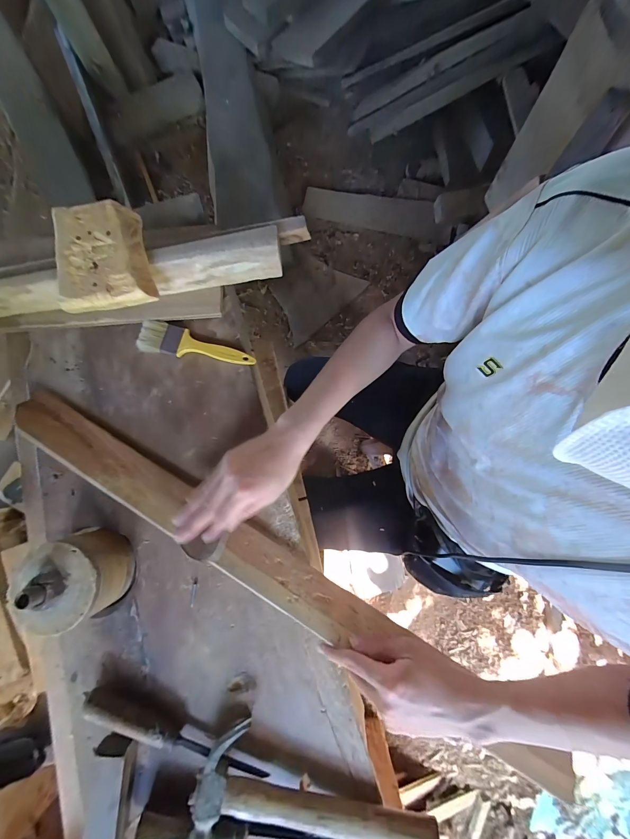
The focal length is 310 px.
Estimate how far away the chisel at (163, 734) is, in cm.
37.9
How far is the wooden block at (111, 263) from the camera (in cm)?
40.4
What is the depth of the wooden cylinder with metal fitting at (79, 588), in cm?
38.0
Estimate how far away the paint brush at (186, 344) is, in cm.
46.8
